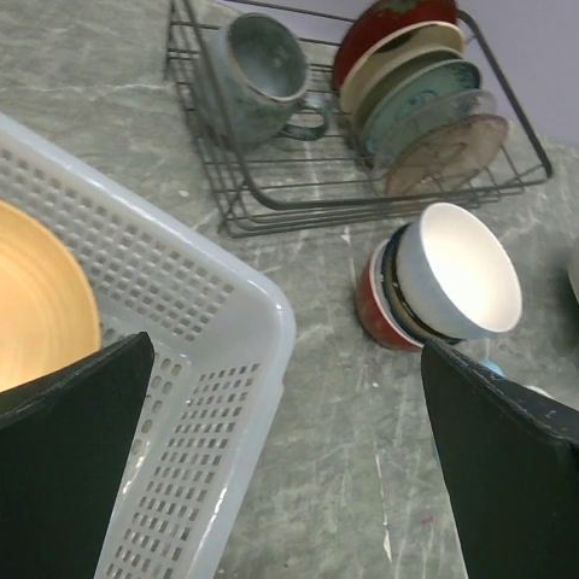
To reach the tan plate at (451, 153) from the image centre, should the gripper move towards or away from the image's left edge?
Away from
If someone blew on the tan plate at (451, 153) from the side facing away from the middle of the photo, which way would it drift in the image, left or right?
Left
